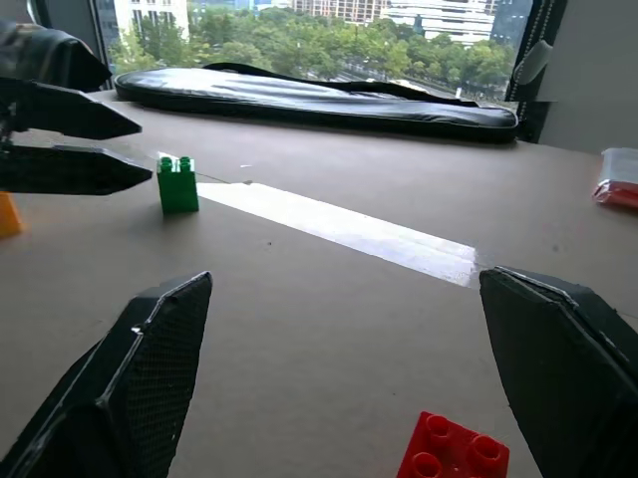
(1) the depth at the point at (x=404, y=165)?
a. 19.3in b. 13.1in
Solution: a
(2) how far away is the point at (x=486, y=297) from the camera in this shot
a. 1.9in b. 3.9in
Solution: b
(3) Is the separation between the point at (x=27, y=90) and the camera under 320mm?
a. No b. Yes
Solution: b
